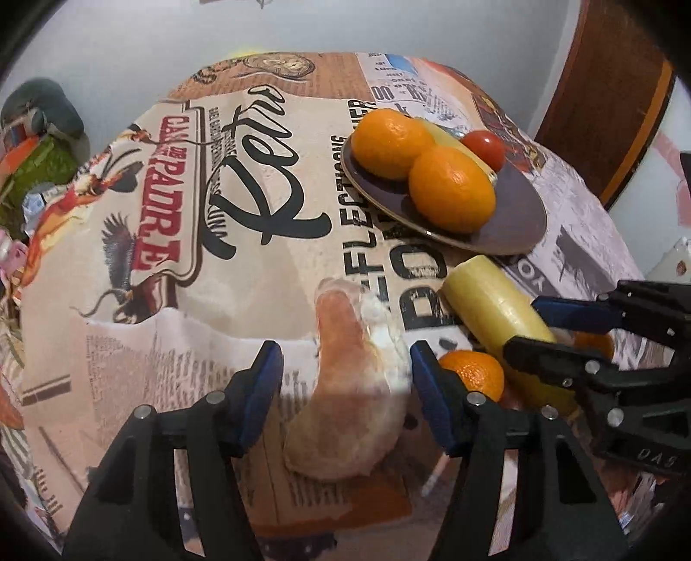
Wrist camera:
> Give the depth of the spot at pixel 147,222 relative to the camera. Answer in a sentence.
That's 148 mm.
> In the actual world, the spot at pixel 147,222 is how far from the spot at pixel 164,255? Answer in a sentence.
I'd say 33 mm.
> Of the spot at pixel 250,211 and the spot at pixel 164,255, which is a longer way from the camera? Answer in a sentence.
The spot at pixel 250,211 lies farther out.
> What depth does the camera see the spot at pixel 302,280 at? Tell me briefly.
Around 152 mm.
> Is the spot at pixel 445,459 more than 56 mm from where the picture was taken? Yes or no?
yes
> Who's closer to the camera, the spot at pixel 523,224 or the spot at pixel 460,189? Answer in a sentence.
I'd say the spot at pixel 460,189.
> Compute the norm of the vector from the spot at pixel 523,224 to the spot at pixel 445,459. Tell me briefly.
Looks like 190 mm.
